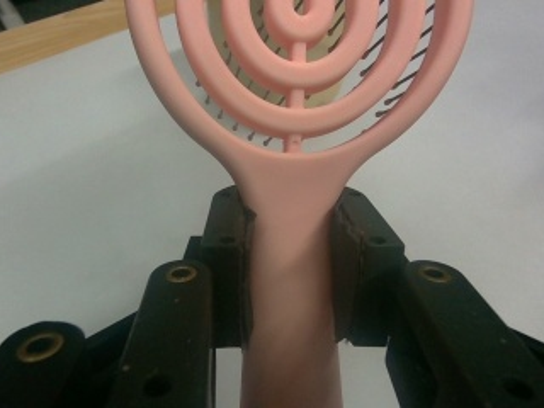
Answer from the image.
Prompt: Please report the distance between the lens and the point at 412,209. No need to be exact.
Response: 246 millimeters

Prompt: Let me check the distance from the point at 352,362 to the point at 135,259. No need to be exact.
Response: 130 millimeters

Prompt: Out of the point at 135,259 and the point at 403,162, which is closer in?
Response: the point at 135,259

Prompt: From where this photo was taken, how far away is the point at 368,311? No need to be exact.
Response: 68 millimeters

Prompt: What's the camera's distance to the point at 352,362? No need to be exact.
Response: 188 millimeters

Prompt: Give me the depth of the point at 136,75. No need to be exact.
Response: 294 millimeters

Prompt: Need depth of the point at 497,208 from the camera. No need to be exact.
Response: 254 millimeters

